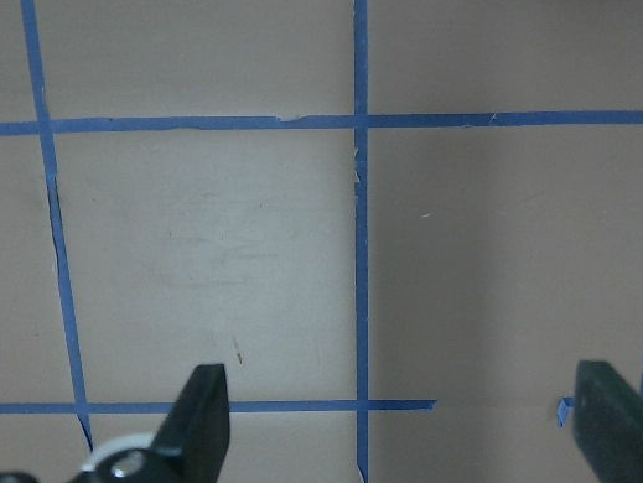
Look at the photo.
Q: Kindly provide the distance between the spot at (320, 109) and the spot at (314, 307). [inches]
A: About 6.1 in, straight-line.
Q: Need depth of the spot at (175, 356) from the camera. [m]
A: 0.486 m, roughly.
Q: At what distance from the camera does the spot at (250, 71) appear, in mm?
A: Around 427 mm.
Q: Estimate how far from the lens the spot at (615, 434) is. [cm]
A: Roughly 11.7 cm from the viewpoint.
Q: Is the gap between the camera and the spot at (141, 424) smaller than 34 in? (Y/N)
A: Y
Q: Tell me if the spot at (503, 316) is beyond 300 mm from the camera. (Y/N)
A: Y
